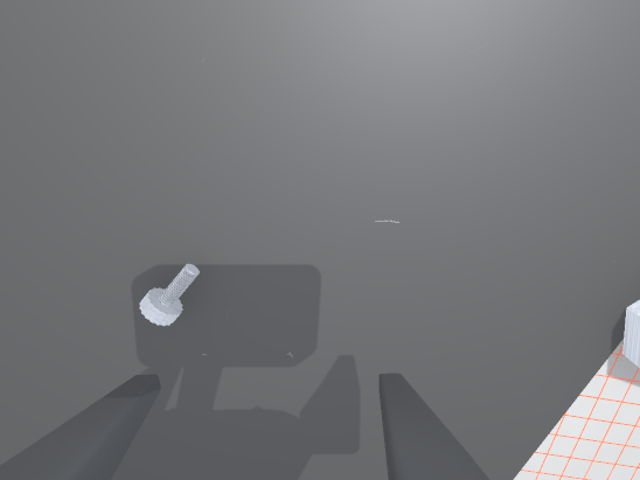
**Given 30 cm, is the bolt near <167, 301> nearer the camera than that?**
yes

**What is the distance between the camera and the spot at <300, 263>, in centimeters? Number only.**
15.5

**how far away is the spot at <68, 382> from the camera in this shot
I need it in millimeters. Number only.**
175

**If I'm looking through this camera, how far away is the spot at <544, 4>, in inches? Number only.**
4.9

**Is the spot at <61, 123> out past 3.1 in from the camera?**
yes

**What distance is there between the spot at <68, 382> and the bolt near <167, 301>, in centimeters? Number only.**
6.8

